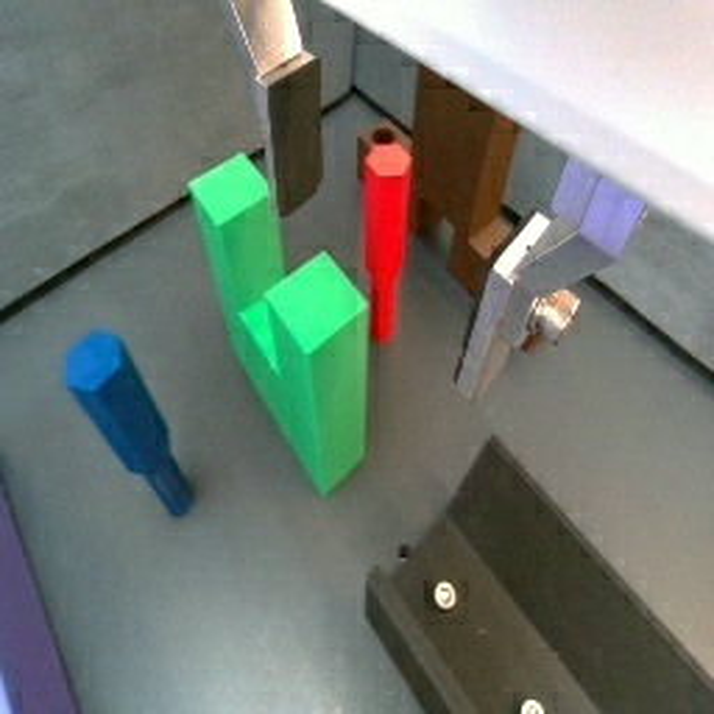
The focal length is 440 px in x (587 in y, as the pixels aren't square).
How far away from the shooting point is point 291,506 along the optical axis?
0.789ft

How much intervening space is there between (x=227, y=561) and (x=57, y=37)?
294 millimetres

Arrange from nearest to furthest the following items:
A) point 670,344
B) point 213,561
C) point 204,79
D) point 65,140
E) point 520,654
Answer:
point 520,654
point 213,561
point 670,344
point 65,140
point 204,79

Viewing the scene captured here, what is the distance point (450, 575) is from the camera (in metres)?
0.217

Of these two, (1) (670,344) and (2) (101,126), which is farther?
(2) (101,126)

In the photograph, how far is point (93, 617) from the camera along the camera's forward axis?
0.215 meters

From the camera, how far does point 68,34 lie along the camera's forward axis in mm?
304

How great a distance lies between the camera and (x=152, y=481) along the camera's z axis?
8.26 inches

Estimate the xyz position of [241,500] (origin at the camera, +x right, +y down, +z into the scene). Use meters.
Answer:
(-0.060, 0.059, 0.242)

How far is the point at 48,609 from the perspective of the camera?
0.714ft

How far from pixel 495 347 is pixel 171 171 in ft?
1.001

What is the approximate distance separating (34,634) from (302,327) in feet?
0.533

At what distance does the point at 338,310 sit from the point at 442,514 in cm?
10.9

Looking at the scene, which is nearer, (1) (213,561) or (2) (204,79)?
(1) (213,561)

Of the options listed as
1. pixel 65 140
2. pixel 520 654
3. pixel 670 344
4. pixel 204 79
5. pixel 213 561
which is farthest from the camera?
pixel 204 79

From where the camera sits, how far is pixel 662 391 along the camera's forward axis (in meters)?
0.270

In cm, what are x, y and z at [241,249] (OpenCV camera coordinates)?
(-5.2, -4.0, 21.1)

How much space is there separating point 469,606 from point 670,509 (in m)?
0.124

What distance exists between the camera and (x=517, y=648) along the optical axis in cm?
20.1

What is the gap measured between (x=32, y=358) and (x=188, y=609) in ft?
0.579

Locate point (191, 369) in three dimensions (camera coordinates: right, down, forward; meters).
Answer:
(-0.102, 0.005, 0.282)

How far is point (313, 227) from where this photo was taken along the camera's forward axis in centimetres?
34.2
